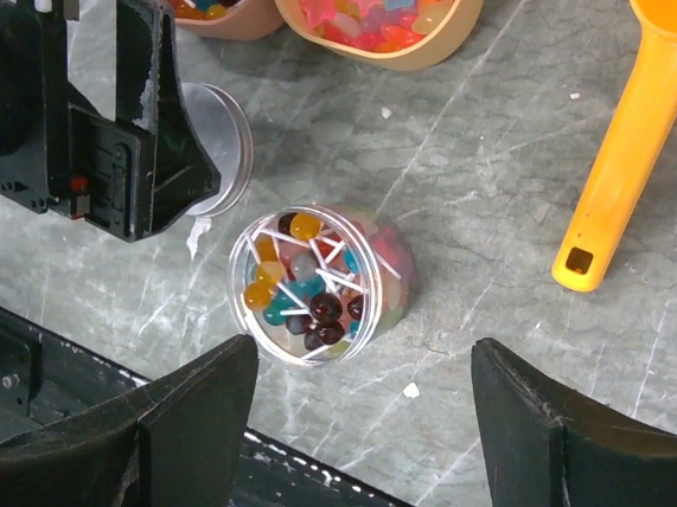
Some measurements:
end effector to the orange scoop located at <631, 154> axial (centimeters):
9.8
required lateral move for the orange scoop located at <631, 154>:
right
